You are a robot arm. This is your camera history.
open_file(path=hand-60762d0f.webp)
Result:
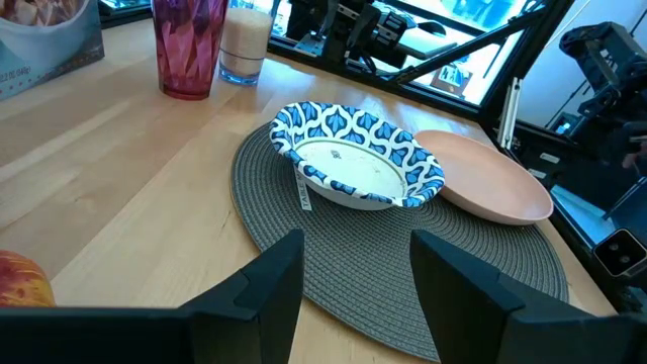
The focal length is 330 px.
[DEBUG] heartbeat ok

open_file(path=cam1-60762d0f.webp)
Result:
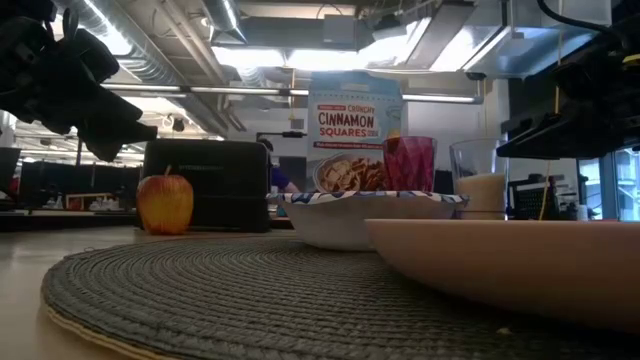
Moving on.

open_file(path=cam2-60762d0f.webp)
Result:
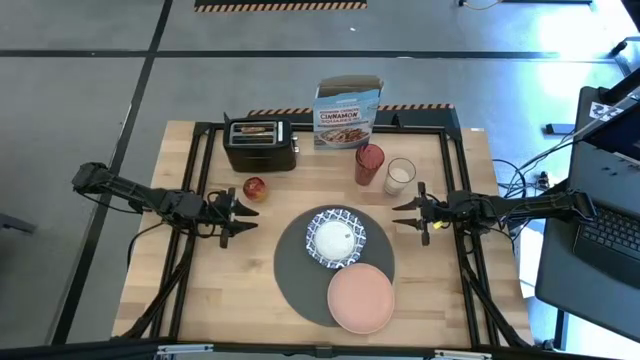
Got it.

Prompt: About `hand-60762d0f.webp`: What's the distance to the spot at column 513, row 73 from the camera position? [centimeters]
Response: About 67.5 centimetres

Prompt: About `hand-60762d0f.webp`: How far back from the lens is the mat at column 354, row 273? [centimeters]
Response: About 25.4 centimetres

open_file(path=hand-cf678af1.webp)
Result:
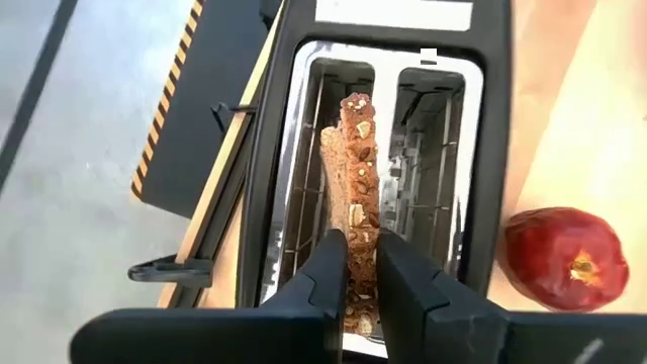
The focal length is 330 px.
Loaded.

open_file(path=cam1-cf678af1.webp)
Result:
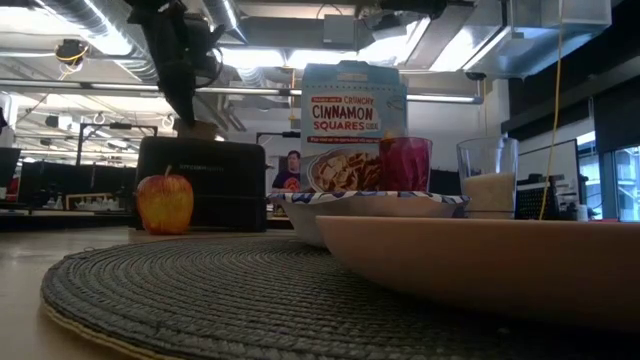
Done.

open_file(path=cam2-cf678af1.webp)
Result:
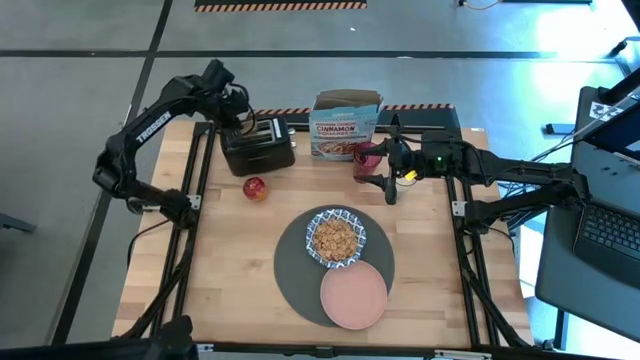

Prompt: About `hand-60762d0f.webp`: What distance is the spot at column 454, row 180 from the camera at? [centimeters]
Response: About 44.2 centimetres

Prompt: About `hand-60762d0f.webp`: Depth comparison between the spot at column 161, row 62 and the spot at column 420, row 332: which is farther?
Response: The spot at column 161, row 62

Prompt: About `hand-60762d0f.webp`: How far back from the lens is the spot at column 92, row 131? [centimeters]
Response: About 30.4 centimetres

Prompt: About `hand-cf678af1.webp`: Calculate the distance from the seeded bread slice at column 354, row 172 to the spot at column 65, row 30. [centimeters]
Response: About 160.5 centimetres

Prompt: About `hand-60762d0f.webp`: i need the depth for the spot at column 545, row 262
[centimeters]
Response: About 35.0 centimetres

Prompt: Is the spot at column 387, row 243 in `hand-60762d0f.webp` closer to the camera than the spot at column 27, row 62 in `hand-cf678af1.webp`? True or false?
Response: True

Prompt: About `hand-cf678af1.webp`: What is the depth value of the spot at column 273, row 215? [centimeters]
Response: About 15.3 centimetres

